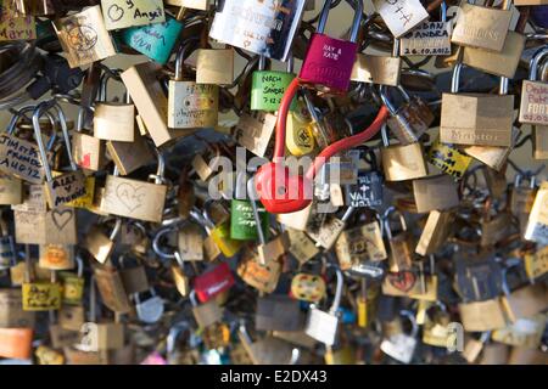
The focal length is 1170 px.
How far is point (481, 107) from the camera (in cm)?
91.5
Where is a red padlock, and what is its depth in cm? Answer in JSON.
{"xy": [300, 185], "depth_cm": 86.4}
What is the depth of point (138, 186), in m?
1.011
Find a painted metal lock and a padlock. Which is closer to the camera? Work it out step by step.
Painted metal lock: at (154, 39), depth ~ 89.3 cm
Padlock: at (65, 180), depth ~ 100.9 cm
Compare the depths: 89.3 < 100.9
Closer: painted metal lock
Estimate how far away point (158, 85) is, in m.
0.943
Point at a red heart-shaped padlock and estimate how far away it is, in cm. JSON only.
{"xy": [281, 189], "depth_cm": 86.3}
